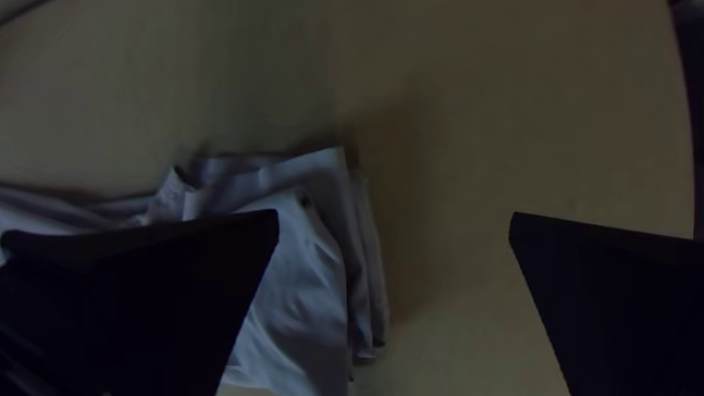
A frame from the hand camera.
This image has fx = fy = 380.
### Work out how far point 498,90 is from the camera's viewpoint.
9.7 in from the camera.

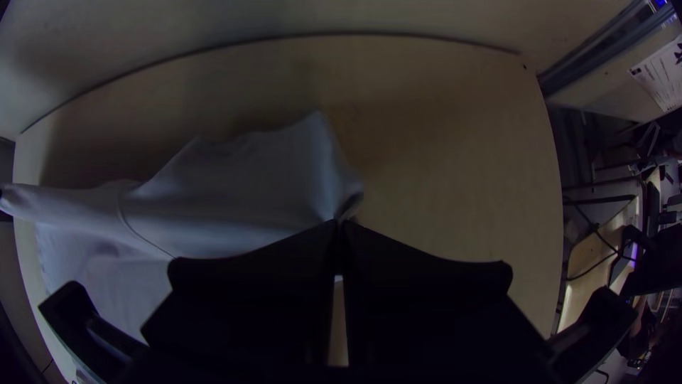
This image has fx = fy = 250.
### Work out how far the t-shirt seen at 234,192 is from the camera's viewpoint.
7.0 in from the camera.

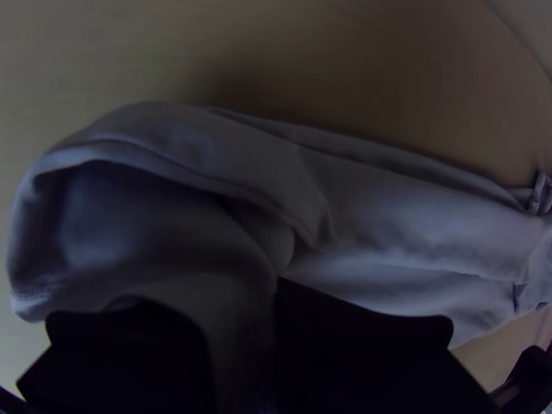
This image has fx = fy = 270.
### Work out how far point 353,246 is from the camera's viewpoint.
5.4 in from the camera.

